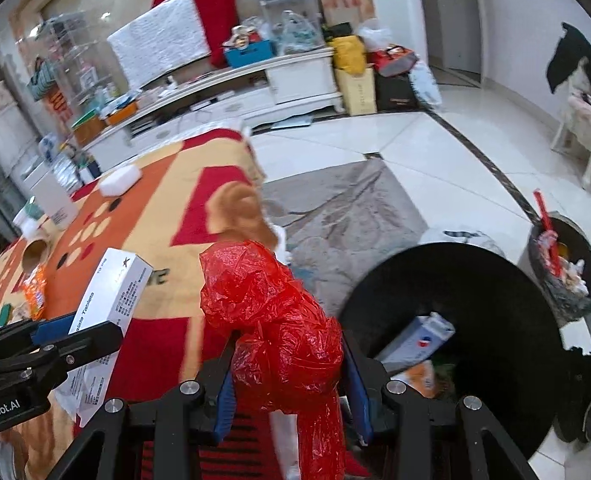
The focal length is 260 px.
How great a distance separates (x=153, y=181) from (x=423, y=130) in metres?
1.476

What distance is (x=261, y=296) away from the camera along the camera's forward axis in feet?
0.311

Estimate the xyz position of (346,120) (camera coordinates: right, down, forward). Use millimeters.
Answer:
(331, -776, 1550)

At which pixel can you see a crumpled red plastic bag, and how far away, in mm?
(281, 331), 88 mm

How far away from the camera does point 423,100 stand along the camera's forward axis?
147.2 centimetres

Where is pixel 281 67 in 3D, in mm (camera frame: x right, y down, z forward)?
(-73, -1079, 1379)

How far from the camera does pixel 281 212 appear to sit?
1.019m

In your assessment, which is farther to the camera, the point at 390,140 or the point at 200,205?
the point at 390,140

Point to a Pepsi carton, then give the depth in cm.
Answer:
[417, 339], 27.5 cm

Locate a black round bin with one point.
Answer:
[455,293]

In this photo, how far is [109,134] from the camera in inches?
57.77

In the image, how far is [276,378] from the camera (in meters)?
0.082

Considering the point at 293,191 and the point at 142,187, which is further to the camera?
the point at 293,191

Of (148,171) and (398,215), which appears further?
(398,215)

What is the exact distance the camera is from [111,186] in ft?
1.195

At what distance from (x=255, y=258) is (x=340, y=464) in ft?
0.311

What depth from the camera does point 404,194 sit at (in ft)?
3.151

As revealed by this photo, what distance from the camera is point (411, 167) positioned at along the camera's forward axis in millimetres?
1080

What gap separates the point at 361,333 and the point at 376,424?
0.169m

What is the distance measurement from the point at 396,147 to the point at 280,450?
53.17 inches

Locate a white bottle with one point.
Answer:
[53, 201]
